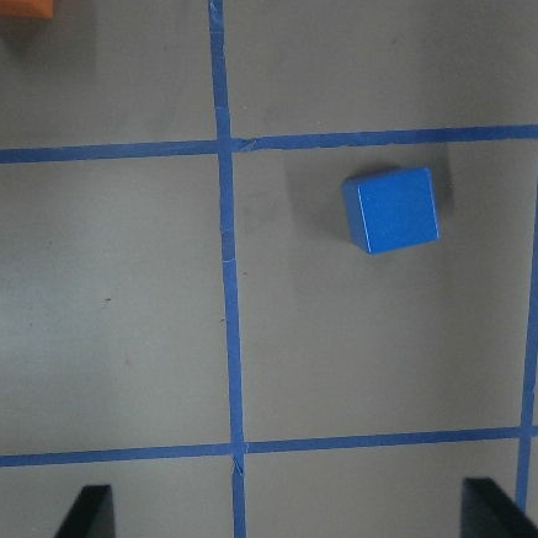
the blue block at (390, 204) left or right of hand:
Right
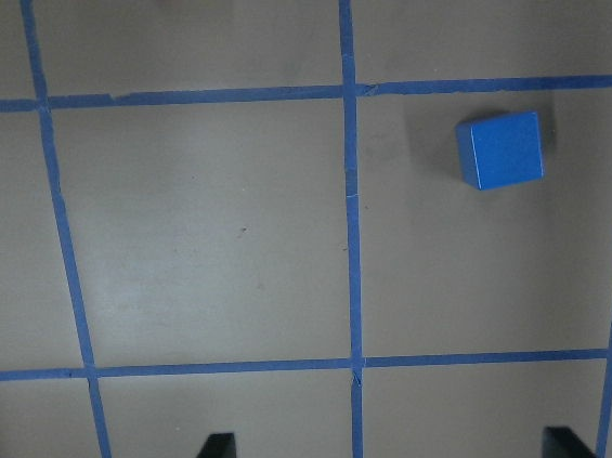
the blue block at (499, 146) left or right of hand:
Right
